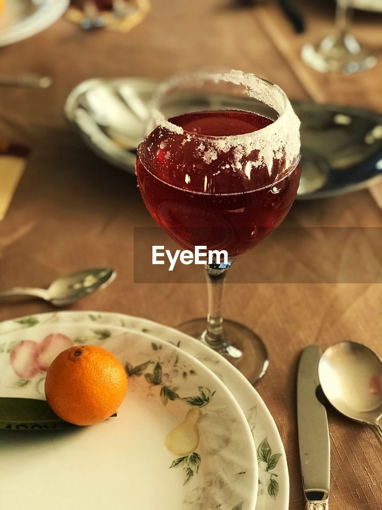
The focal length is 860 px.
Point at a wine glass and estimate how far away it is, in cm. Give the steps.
Position in the image: (220, 183)
Endpoints: (215, 73), (250, 382)
Size in the image = √((250 − 215)² + (382 − 73)²) = 311 px
Actual size ≈ 16.2 cm
Depth = focal length × actual size ÷ size in the image = 860 × 16.2 ÷ 311 = 44.8 cm
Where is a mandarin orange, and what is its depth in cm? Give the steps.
Position in the image: (85, 385)
Endpoints: (47, 400), (123, 369)
Size in the image = √((123 − 47)² + (400 − 369)²) = 82 px
Actual size ≈ 4.1 cm
Depth = focal length × actual size ÷ size in the image = 860 × 4.1 ÷ 82 = 43.0 cm
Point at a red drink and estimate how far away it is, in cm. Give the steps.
Position in the image: (214, 182)
Endpoints: (139, 148), (285, 214)
Size in the image = √((285 − 139)² + (214 − 148)²) = 160 px
Actual size ≈ 8.2 cm
Depth = focal length × actual size ÷ size in the image = 860 × 8.2 ÷ 160 = 44.1 cm
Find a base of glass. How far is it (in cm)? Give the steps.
Position in the image: (234, 346)
Endpoints: (188, 320), (267, 366)
Size in the image = √((267 − 188)² + (366 − 320)²) = 91 px
Actual size ≈ 5.4 cm
Depth = focal length × actual size ÷ size in the image = 860 × 5.4 ÷ 91 = 51.0 cm
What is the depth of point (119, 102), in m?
0.690
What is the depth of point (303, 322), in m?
0.522
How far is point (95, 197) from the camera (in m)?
0.626
